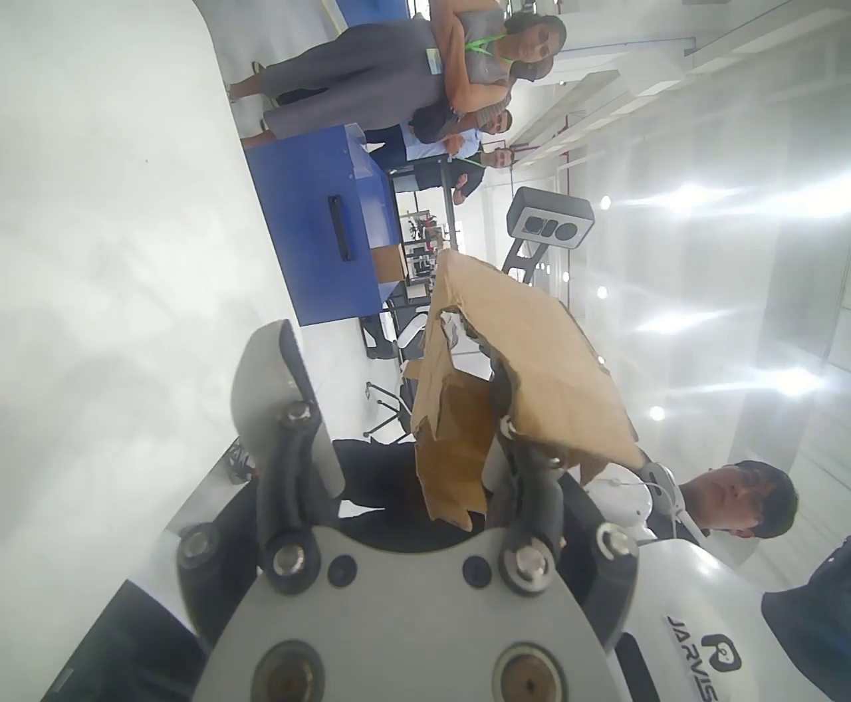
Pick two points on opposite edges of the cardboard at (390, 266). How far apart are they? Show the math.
Actual size ≈ 8.6 cm
Edges: (386, 245), (393, 281)
Size in the image = √((393 − 386)² + (281 − 245)²) = 37 px
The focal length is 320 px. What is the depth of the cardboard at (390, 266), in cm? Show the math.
Distance = focal length × actual size ÷ size in the image = 320 × 8.6 ÷ 37 = 74.4 cm
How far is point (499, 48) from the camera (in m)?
1.277
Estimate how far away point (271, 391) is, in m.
0.087
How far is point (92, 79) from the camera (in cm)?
26.6
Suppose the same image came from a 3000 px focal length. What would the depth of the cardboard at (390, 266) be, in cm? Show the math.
Distance = focal length × actual size ÷ size in the image = 3000 × 8.6 ÷ 37 = 697.3 cm
